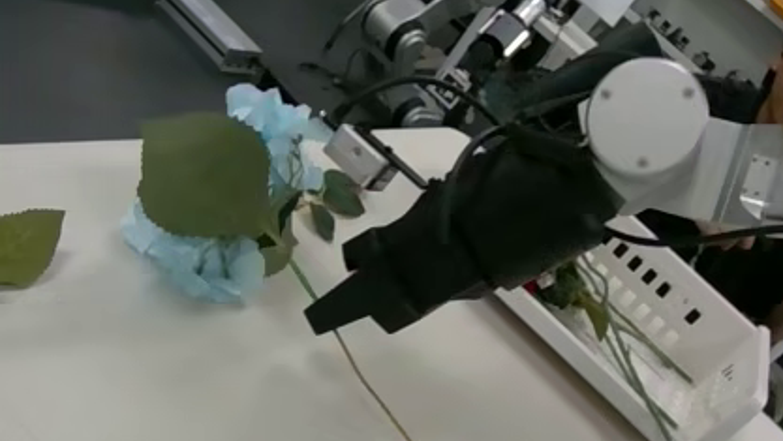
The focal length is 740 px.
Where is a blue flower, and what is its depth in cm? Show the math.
Position in the image: (201, 269)
Endpoints: (125, 235), (262, 282)
Apparent size = √((262 − 125)² + (282 − 235)²) = 145 px
True size ≈ 9.8 cm
Depth = focal length × true size / apparent size = 740 × 9.8 / 145 = 50.0 cm
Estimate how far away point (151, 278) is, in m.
0.50
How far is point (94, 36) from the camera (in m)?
2.30
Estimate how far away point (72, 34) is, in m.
2.24
